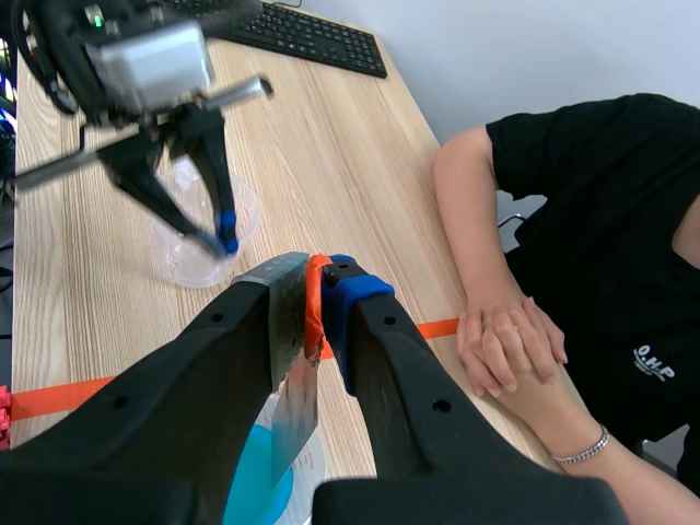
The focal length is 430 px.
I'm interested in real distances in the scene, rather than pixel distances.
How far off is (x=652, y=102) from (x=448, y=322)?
38.7 cm

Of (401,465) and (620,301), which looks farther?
(620,301)

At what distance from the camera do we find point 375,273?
0.525 m

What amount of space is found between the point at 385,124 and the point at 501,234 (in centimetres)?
38.7

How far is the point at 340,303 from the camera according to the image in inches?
4.14

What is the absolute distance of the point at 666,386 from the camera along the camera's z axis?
1.755 ft

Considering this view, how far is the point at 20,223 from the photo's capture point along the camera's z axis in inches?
14.73

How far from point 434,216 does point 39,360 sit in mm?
498

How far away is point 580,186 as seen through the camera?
0.574 m

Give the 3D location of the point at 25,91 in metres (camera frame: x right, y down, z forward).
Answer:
(-0.353, -0.180, 0.450)

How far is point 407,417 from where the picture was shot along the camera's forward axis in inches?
2.54

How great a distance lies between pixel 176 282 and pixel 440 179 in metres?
0.411

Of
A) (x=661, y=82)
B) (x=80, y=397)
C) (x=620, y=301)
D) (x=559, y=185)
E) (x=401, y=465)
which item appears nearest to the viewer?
(x=401, y=465)

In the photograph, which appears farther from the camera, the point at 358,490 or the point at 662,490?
the point at 662,490

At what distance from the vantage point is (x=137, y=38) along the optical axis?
17.2 cm

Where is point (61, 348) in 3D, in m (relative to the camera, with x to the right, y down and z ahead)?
(-0.235, 0.070, 0.337)

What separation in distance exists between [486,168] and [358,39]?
0.384m

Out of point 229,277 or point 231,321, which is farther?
point 229,277

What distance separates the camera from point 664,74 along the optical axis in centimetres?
69.5

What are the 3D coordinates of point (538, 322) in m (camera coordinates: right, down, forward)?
(0.203, 0.069, 0.475)

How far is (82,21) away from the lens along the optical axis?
22.3 cm

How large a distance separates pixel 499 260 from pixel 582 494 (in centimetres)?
53.5

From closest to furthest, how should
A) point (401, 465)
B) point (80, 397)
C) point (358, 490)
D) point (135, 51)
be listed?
point (358, 490), point (401, 465), point (135, 51), point (80, 397)
